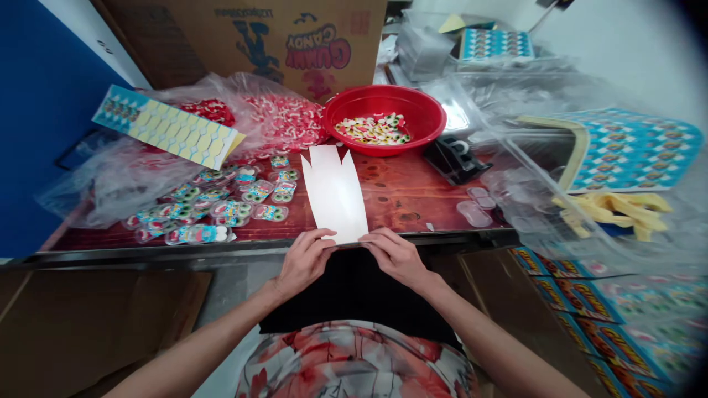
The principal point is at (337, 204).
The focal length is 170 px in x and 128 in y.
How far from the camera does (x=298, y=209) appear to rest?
39.6cm

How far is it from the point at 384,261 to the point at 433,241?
53.7 centimetres

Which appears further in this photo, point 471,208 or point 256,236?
point 471,208

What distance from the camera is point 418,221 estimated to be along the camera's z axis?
39.1cm

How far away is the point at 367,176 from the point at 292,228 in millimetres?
252

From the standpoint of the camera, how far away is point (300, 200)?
1.335 ft

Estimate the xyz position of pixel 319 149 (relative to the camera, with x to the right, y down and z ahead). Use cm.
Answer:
(-5.2, -20.5, 49.0)

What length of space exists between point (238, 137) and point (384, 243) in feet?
1.26

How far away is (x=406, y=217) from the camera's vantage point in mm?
394

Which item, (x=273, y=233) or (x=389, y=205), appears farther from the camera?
(x=389, y=205)

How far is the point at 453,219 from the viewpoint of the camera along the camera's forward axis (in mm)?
399

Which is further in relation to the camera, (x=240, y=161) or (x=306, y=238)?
(x=240, y=161)

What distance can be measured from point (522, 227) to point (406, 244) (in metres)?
0.29

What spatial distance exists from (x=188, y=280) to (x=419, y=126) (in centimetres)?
130.5

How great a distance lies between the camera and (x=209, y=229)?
0.35 metres

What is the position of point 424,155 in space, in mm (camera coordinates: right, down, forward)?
(241, -181, 486)

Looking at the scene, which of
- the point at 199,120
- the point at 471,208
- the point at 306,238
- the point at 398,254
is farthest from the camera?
the point at 471,208

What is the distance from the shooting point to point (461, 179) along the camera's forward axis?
41.3cm

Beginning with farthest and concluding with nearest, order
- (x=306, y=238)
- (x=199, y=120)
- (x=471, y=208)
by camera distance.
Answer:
(x=471, y=208)
(x=199, y=120)
(x=306, y=238)

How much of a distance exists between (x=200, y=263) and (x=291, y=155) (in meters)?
0.92

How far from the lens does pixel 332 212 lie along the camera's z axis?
0.39m

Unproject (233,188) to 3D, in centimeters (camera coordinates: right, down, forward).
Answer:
(-24.7, -4.6, 41.0)

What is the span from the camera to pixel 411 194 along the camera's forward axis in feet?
1.40
